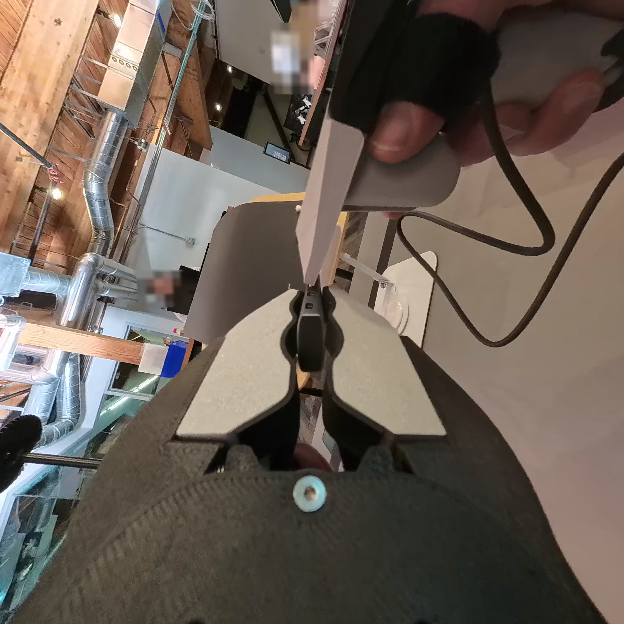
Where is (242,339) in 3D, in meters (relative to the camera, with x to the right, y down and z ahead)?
(-0.024, 0.010, 0.092)

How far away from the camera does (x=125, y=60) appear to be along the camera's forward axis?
2724 mm

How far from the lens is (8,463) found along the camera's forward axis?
53.81 inches

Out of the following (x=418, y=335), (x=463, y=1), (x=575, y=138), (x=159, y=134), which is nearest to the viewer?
(x=463, y=1)

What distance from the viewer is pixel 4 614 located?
3235 millimetres

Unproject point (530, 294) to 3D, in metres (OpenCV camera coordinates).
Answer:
(0.219, -0.017, 0.263)

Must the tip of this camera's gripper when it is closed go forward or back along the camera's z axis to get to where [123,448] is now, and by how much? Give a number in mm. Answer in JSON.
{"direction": "back", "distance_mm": 83}

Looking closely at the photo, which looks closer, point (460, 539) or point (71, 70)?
point (460, 539)

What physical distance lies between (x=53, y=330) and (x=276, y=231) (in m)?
2.906

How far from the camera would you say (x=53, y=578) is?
0.043 meters

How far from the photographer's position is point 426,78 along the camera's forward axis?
0.273 ft

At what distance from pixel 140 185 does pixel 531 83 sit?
17.163 feet

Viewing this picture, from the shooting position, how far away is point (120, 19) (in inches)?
124.87

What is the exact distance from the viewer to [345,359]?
3.28 inches

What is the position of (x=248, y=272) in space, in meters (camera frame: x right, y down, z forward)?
(-0.115, -0.072, 0.476)

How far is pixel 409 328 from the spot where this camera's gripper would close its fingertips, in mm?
329

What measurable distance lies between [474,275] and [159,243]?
4.963 meters

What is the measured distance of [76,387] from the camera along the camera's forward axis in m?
3.086

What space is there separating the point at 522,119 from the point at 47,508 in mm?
5775

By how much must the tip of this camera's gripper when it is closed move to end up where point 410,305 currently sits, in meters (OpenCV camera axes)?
(0.166, -0.001, 0.300)

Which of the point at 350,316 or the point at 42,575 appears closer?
the point at 42,575

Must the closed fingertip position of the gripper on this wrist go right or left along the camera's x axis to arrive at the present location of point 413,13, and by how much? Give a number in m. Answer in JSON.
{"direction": "right", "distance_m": 0.030}

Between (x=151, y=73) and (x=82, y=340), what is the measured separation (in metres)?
3.070

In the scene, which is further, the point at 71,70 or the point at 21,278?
the point at 71,70

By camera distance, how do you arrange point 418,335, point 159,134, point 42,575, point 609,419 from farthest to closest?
point 159,134, point 418,335, point 609,419, point 42,575

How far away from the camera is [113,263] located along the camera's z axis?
300.4 centimetres

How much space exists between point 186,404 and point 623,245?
0.318 m
